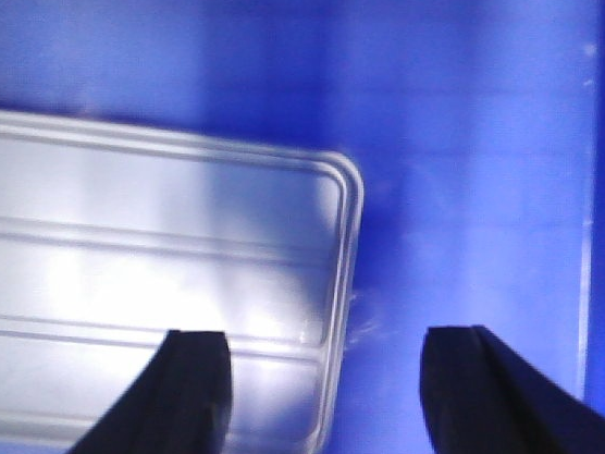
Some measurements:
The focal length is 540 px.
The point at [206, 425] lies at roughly 3in from the camera.
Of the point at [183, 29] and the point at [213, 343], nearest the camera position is the point at [213, 343].
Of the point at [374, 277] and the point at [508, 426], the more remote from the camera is the point at [374, 277].
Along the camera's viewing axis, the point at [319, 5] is 10in out.
